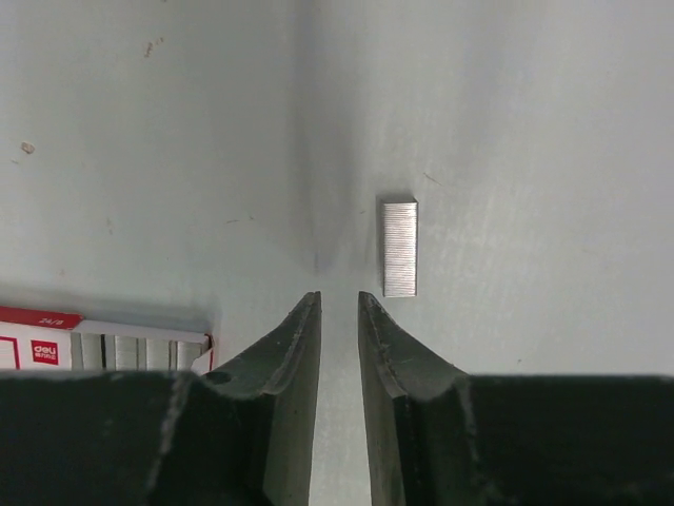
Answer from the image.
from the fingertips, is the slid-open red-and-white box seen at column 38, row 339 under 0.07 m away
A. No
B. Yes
A
